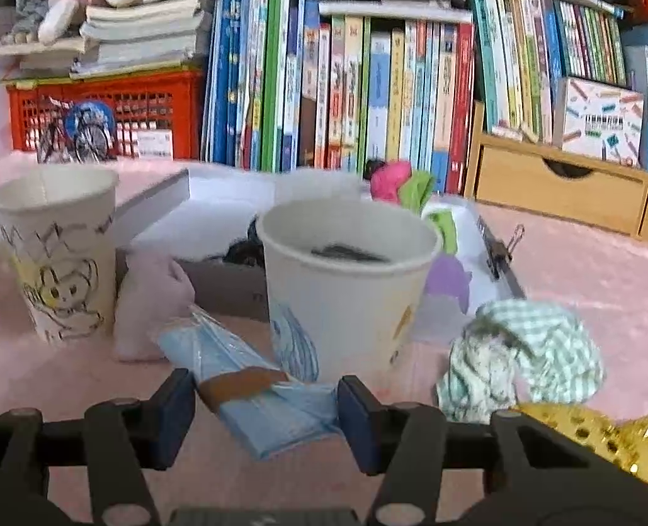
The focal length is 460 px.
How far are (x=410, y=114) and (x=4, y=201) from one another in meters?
0.51

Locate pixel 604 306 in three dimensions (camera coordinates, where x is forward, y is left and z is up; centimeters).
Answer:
(34.0, -23.5, -3.5)

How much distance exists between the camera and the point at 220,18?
22.06 inches

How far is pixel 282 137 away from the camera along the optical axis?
0.64 m

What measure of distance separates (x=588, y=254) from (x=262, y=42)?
1.568ft

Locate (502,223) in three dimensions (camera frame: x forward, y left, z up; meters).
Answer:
(0.509, -0.204, 0.045)

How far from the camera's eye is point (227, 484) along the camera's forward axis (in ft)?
0.55

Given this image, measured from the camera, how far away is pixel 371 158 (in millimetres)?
643

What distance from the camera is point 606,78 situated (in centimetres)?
53.5

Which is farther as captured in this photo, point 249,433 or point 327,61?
point 327,61

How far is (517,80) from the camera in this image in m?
0.57

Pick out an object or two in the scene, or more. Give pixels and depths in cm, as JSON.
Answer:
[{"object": "green checked cloth", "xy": [522, 359], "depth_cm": 19.8}, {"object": "pale lilac soft pouch", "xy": [151, 309], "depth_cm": 22.7}, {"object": "light blue packet", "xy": [264, 391], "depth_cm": 13.4}]

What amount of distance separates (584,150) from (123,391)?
1.897ft

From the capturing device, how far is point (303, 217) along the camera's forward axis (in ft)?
0.70

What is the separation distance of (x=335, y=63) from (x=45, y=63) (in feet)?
1.54

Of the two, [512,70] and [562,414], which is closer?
[562,414]

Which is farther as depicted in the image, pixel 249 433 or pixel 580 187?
pixel 580 187

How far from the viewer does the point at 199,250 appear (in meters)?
0.36
